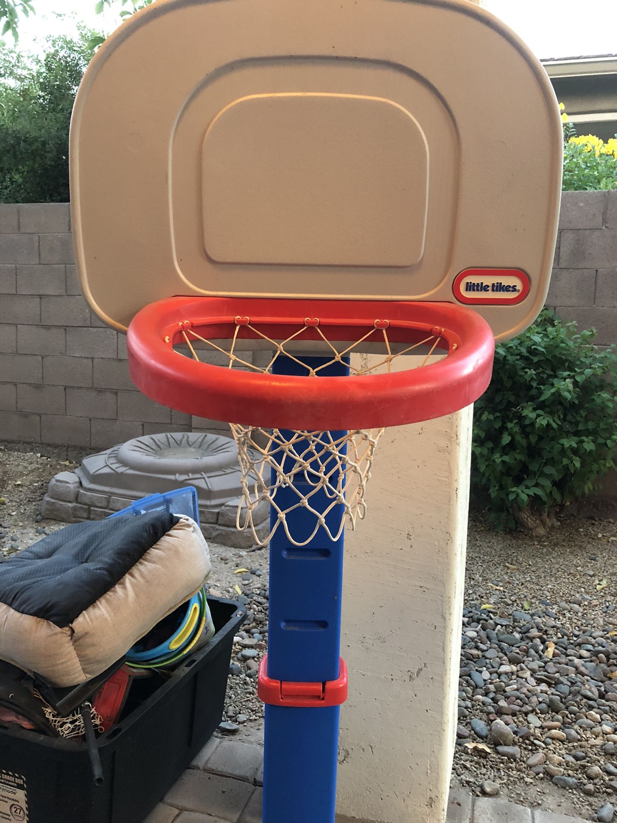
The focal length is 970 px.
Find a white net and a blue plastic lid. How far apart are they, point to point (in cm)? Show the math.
White net: at (307, 455), depth ≈ 95.0 cm
Blue plastic lid: at (167, 504), depth ≈ 133.8 cm
Gap across the image ≈ 21.2 cm
Depth gap = 133.8 - 95.0 = 38.8 cm
Straight-line distance = √(gap across the image² + depth gap²) = √(21.2² + 38.8²) = 44.2 cm
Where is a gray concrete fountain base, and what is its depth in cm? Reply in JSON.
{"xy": [160, 476], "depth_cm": 202.7}
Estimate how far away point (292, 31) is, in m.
0.857
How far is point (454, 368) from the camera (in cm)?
77.5
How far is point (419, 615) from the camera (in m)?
1.109
